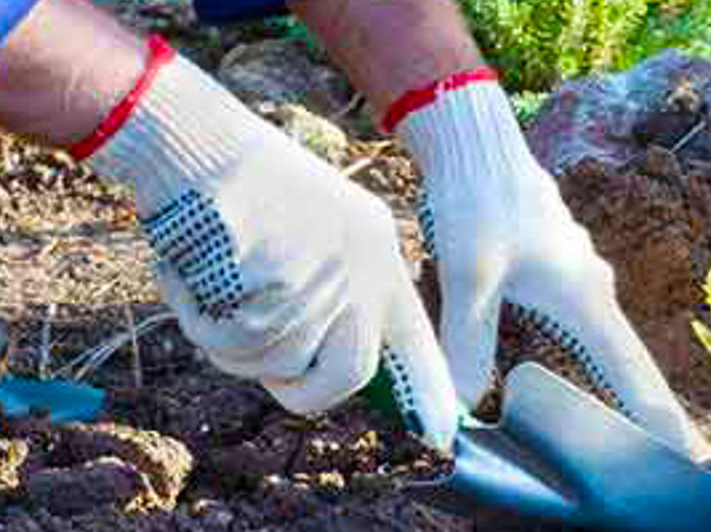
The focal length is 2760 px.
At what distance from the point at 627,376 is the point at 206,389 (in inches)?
20.4

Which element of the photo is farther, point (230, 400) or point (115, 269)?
point (115, 269)

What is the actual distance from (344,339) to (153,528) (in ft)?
0.81

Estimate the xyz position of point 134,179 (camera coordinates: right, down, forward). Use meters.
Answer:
(-0.17, -0.07, 2.17)

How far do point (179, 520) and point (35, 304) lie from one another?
854 mm

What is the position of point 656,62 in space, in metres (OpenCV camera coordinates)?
(0.34, -0.23, 3.15)

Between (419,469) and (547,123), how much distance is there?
2.31ft

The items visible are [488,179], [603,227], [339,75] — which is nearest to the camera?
[488,179]

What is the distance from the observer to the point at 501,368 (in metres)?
2.84

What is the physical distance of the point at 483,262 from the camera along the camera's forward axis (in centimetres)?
241

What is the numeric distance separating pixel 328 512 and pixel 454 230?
27cm

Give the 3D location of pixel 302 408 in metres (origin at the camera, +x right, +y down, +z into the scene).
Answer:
(-0.04, 0.12, 2.29)

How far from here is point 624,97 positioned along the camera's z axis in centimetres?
309

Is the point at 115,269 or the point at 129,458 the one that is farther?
the point at 115,269

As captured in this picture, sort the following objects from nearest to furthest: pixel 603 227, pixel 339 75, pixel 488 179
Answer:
pixel 488 179 → pixel 603 227 → pixel 339 75

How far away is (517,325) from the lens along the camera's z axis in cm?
283

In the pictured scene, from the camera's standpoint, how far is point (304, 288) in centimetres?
217

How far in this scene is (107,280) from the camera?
10.7 feet

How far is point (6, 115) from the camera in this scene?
212 centimetres

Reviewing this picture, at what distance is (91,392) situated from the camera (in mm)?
2734

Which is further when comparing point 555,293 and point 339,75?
point 339,75

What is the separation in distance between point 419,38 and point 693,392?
612 millimetres

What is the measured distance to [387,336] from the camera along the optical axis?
228 cm
